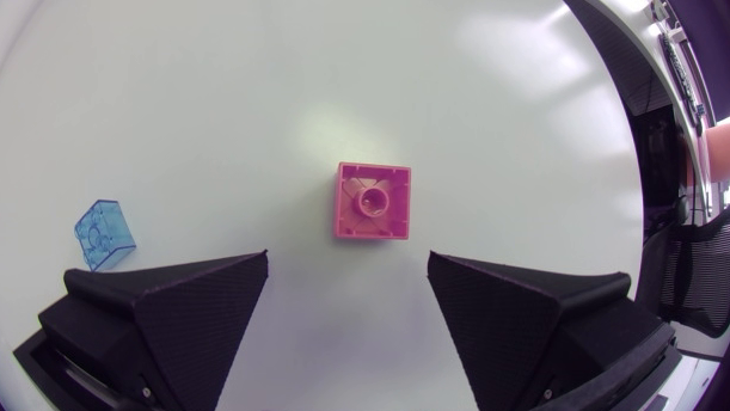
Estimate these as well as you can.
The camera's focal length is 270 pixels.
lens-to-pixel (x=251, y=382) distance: 125 mm.
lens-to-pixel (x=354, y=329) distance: 136 mm.
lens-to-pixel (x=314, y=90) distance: 137 mm.
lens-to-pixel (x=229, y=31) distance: 129 mm.
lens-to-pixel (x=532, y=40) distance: 171 mm.
